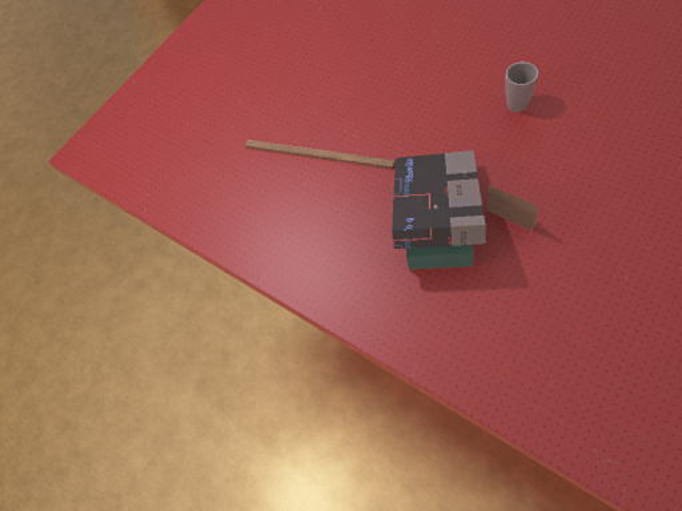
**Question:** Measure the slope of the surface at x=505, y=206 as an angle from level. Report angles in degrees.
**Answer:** ~90 degrees

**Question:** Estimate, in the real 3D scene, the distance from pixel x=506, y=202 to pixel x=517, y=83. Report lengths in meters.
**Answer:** ~0.239m

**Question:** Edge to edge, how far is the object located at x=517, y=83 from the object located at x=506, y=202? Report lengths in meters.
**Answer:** ~0.175m

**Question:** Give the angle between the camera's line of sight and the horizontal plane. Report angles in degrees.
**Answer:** ~61 degrees

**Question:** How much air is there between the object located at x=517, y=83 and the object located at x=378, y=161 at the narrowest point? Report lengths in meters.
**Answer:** ~0.206m

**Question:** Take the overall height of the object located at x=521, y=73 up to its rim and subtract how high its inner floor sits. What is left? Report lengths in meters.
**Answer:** ~0.064m

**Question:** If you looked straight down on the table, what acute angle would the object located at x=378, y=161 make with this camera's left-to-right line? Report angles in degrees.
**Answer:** ~18 degrees

